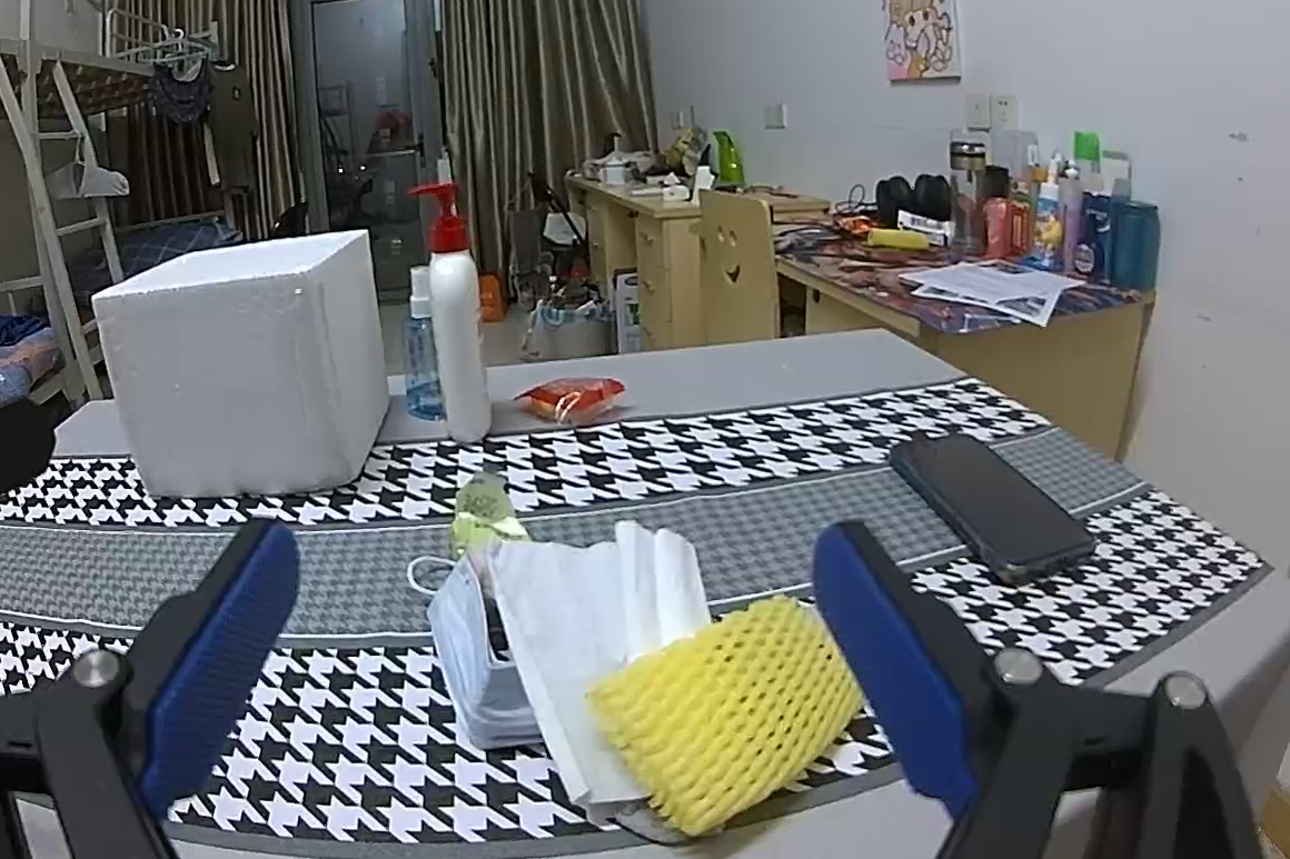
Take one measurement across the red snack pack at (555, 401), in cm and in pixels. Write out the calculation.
True size ≈ 8.3 cm
Edge pixels: (518, 401), (615, 401)
Size in the image = 615 - 518 = 97 px
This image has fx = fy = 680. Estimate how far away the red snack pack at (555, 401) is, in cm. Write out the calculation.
Depth = focal length · true size / size in the image = 680 · 8.3 / 97 = 58.2 cm
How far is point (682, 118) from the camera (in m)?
3.366
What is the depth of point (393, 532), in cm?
40.8
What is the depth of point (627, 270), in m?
2.855
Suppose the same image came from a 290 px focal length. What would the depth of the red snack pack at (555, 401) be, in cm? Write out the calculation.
Depth = focal length · true size / size in the image = 290 · 8.3 / 97 = 24.8 cm
